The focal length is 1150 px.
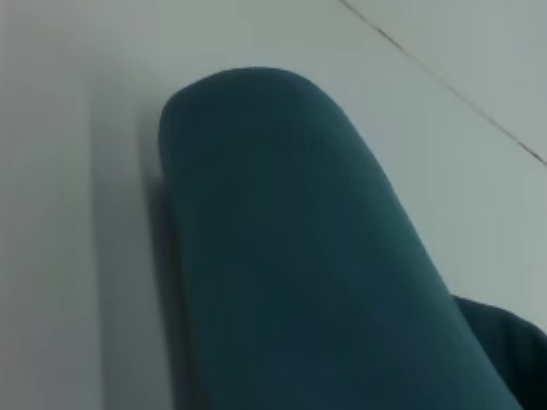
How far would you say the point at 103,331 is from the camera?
0.242m

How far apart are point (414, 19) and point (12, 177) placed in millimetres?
245

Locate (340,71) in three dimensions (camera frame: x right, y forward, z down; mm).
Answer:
(22, 380, -44)

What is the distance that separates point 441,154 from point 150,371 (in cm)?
19.7

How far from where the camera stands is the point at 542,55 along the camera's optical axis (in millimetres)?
558

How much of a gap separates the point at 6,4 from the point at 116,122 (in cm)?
3.7

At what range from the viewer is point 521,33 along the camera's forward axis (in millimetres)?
546

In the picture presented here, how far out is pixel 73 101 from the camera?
266 millimetres

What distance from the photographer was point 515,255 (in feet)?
1.425

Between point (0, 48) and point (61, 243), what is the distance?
0.046 metres

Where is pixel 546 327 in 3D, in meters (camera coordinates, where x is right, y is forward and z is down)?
(0.101, 0.430, 0.046)

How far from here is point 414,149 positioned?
1.318 ft

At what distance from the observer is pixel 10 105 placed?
0.817 ft

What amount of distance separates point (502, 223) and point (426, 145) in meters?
0.050

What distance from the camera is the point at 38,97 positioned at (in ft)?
0.843

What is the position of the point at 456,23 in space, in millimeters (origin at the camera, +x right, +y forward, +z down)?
(76, 484, -75)

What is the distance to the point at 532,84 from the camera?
528mm
